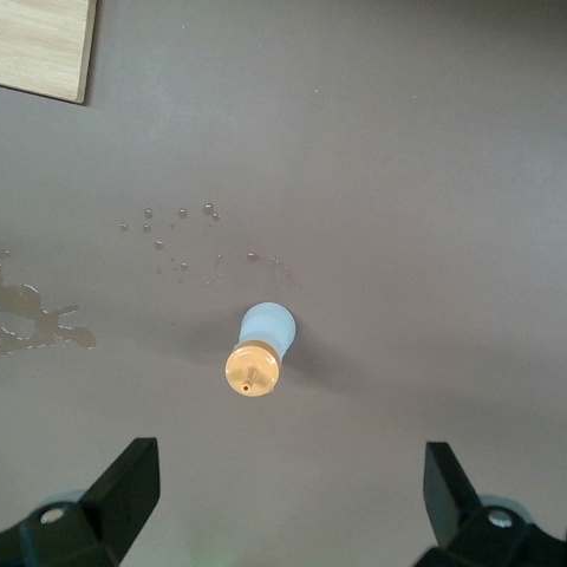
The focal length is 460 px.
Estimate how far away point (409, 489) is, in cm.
64.4
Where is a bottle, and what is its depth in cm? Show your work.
Pixel: (268, 325)
Edge pixels: (238, 341), (281, 357)
Span in pixels = √((281 - 238)² + (357 - 341)²) = 46 px
True span ≈ 4.8 cm
Depth = focal length × true span / span in pixels = 460 × 4.8 / 46 = 48.0 cm
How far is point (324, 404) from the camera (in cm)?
62.5
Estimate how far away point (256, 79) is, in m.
0.552
